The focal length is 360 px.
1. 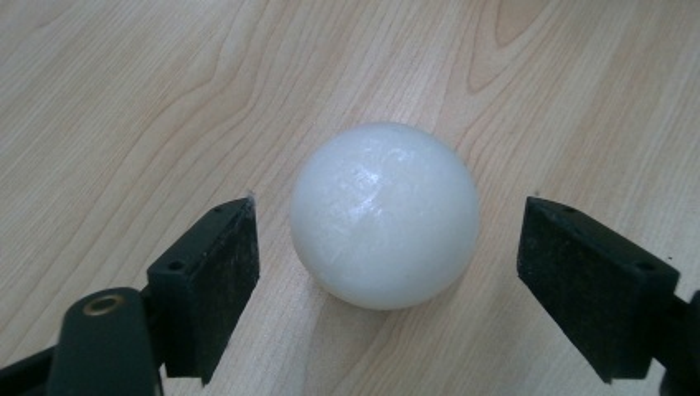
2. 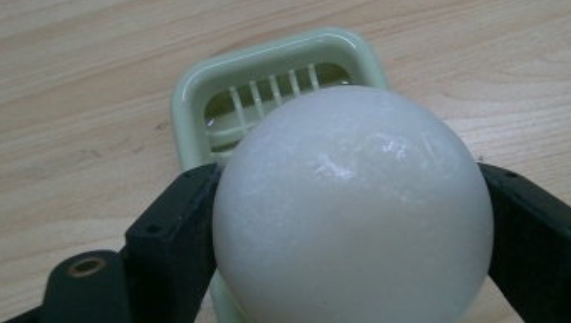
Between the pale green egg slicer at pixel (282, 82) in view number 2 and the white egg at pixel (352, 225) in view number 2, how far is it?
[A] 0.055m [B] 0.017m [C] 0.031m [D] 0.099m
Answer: D
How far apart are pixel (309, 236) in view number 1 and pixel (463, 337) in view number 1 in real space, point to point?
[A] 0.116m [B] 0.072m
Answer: B
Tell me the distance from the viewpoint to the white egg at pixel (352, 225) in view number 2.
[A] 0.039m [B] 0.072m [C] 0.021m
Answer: B
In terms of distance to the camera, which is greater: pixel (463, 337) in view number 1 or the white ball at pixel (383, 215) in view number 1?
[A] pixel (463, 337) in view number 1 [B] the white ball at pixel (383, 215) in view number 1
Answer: A
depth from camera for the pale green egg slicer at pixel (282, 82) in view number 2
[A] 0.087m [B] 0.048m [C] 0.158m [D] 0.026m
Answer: C
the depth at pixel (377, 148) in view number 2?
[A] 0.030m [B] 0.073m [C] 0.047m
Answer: B
